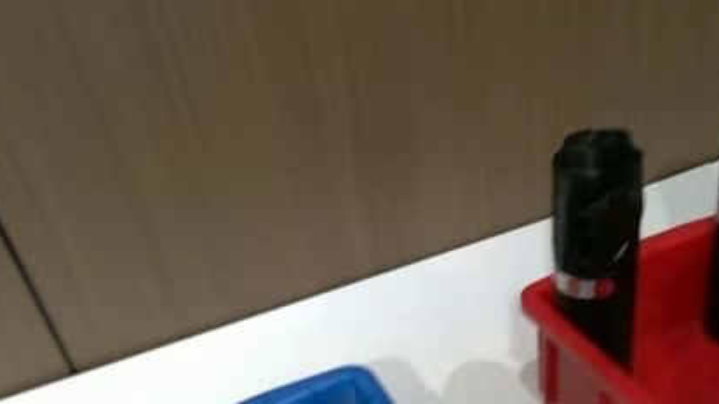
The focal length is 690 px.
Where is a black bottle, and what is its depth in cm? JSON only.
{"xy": [598, 164], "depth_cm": 31.4}
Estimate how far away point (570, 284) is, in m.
0.347
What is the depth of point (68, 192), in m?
0.429
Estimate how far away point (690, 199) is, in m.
0.585
